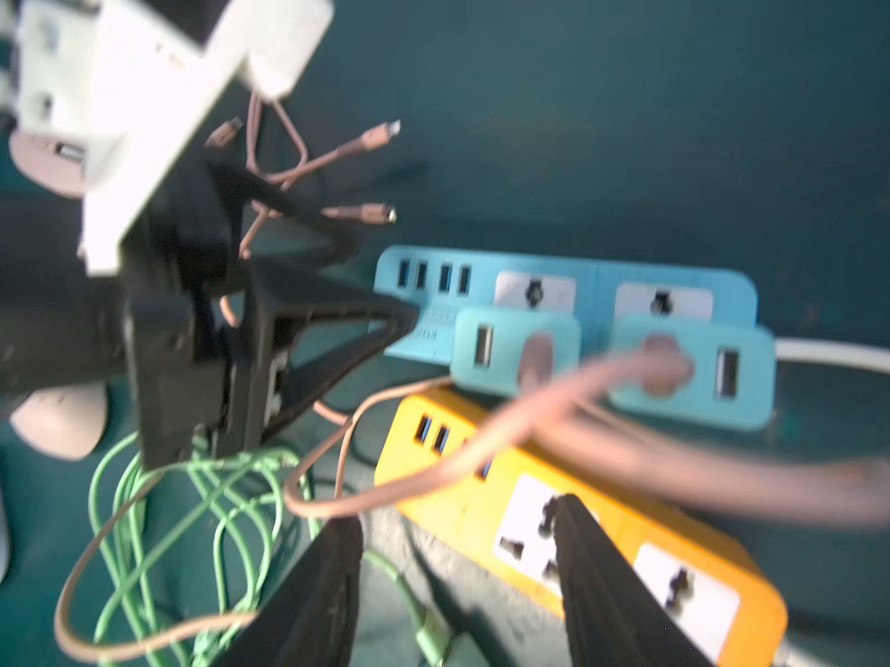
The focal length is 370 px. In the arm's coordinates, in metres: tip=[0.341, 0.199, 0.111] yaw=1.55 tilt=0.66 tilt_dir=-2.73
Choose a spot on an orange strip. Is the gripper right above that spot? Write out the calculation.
Orange strip: at (765, 606)
Spot straight below the gripper: (502, 459)
Gap right in the image: about 0.093 m
Gap up in the image: about -0.040 m
Image right, in the arm's axes = (cos(yaw), sin(yaw)) = (cos(1.55), sin(1.55)) = (0.021, 1.000)
Image up, in the arm's axes = (-sin(yaw), cos(yaw)) = (-1.000, 0.021)
Move = gap right * image right + gap up * image up = 0.093 * (0.021, 1.000) + (-0.040) * (-1.000, 0.021) = (0.042, 0.092) m
New position = tip + move = (0.341, 0.199) + (0.042, 0.092) = (0.383, 0.291) m
Distance to move = sqrt(0.042^2 + 0.092^2) = 0.101 m
Lined up (within 0.02 m)? 0.101 >= 0.02, so no
